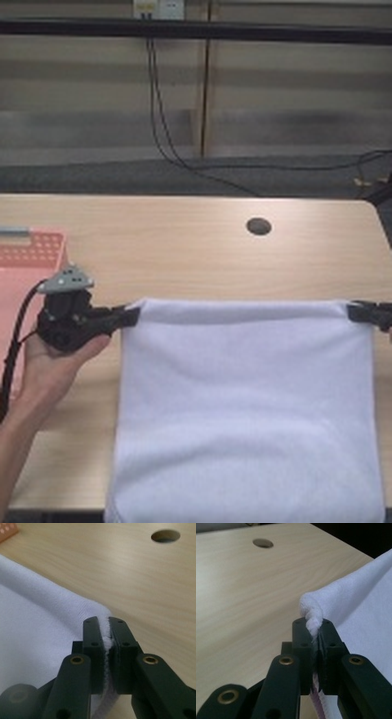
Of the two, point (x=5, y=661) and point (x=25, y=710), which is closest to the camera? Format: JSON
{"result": "point (x=25, y=710)"}
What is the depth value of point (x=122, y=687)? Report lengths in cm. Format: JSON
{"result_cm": 8.1}
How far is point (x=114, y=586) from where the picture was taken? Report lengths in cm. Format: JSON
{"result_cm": 26.7}
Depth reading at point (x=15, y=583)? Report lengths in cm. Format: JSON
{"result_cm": 19.4}
